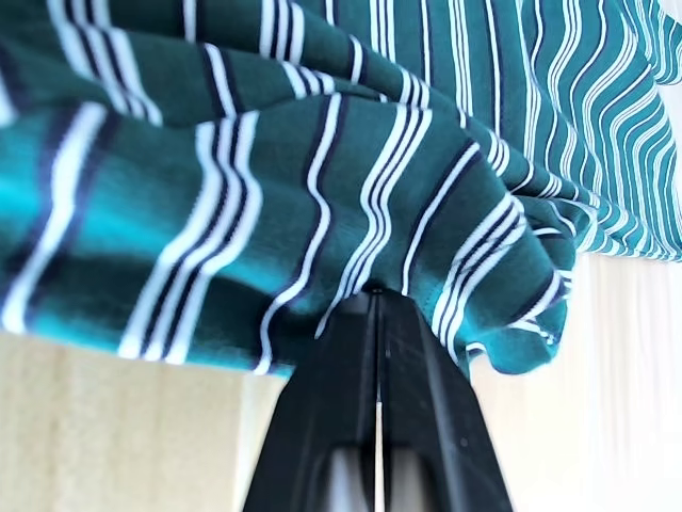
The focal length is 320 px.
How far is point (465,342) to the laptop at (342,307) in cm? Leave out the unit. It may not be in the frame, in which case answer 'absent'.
absent
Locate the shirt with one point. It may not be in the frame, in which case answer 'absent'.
(268,192)
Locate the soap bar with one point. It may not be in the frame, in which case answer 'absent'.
absent
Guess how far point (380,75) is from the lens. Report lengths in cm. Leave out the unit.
9.0
